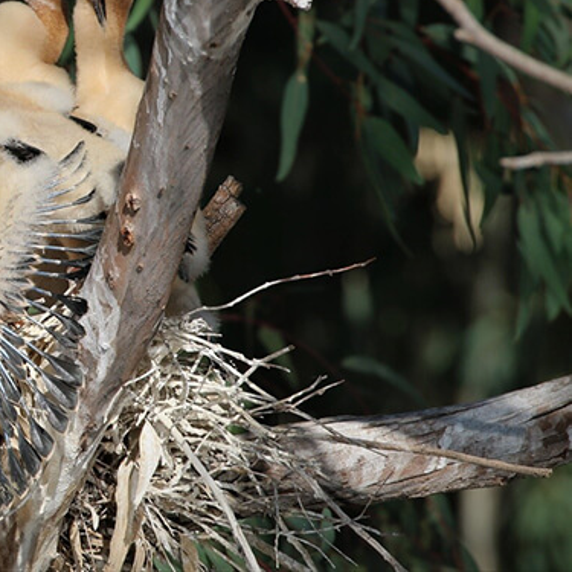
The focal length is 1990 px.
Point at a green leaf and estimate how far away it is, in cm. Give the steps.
Position in the image: (292, 121)
Edge pixels: (281, 180), (299, 69)
Span in pixels = sqrt((299 - 281)^2 + (180 - 69)^2) = 112 px
Physical span ≈ 8.0 cm
Depth = focal length * physical span / span in pixels = 1990 * 8.0 / 112 = 142.1 cm
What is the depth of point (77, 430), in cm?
85.8
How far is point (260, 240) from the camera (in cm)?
192.8
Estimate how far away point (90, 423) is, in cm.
85.8
